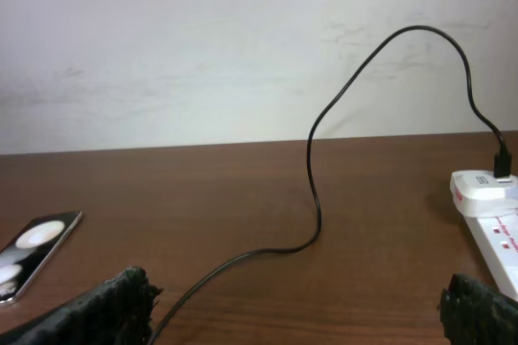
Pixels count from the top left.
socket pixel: (515, 239)
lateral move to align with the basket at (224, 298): basket not visible
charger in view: yes
